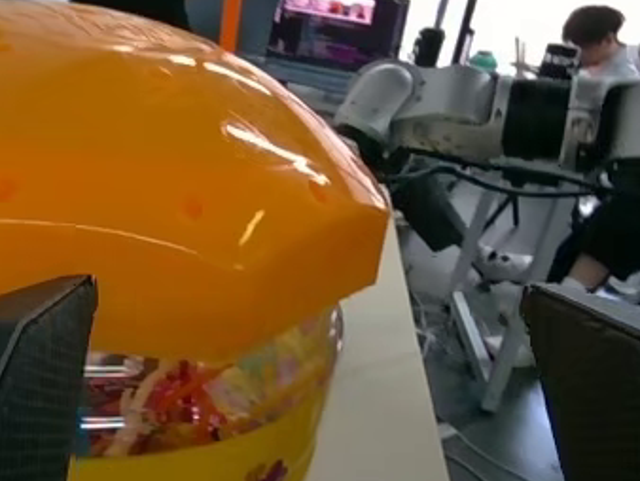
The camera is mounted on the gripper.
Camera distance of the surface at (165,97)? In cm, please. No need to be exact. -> 14 centimeters
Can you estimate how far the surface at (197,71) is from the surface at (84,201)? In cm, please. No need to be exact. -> 5 centimeters
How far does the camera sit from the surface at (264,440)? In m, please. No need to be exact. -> 0.14 meters
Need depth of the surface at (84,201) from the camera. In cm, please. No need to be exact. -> 11 centimeters
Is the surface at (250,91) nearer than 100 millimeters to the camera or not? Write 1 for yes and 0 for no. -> 0
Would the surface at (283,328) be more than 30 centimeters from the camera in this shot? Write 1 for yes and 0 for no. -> 0
